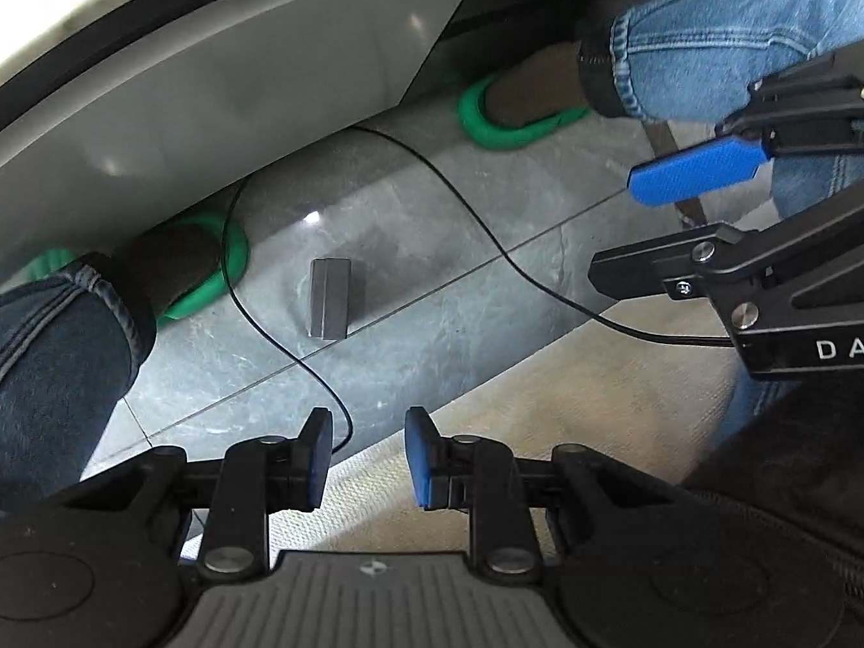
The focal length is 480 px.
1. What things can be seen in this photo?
There are black grippers with blue pads, a dark grey block, black cables, a person's legs in jeans, green footwear, a grey tiled floor and a beige textured fabric.
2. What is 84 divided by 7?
It's 12.
3. What's the camera's distance to the small grey block at (328, 297)? Reply in plain English.
The small grey block at (328, 297) appears at a camera distance of 490 mm.
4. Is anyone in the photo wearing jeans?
Yes, blue denim jeans.
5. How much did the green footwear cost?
The photo can't show that.
